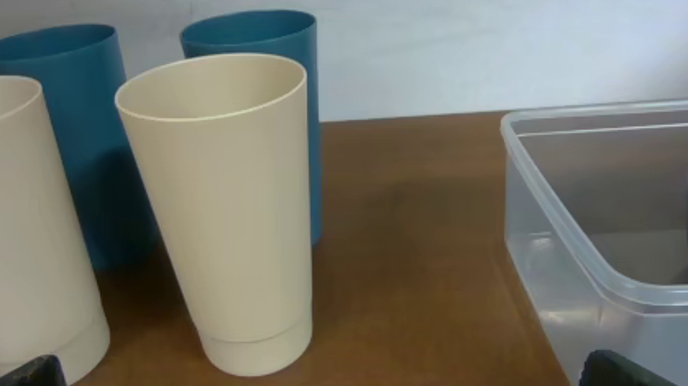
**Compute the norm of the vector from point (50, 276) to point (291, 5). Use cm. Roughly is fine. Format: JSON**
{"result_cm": 39}

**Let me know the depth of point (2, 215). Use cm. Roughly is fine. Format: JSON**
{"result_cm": 24}

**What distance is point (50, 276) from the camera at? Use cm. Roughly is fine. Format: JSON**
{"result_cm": 27}

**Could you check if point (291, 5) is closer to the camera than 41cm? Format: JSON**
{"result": false}

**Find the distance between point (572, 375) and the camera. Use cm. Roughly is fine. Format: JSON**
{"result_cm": 29}

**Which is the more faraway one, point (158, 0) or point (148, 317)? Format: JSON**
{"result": "point (158, 0)"}

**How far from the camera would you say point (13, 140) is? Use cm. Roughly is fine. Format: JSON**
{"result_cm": 23}

